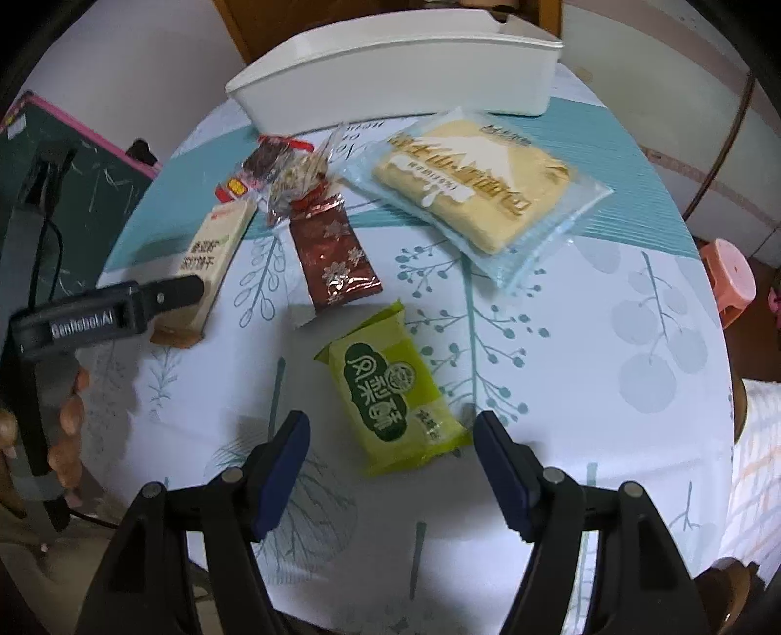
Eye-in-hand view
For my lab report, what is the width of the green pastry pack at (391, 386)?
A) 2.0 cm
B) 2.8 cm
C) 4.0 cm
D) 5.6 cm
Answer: C
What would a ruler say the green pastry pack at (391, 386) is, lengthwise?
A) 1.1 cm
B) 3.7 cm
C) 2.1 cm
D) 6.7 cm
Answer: D
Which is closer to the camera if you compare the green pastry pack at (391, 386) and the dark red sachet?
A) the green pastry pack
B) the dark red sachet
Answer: A
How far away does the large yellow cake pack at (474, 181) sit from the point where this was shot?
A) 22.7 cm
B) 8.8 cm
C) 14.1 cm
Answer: C
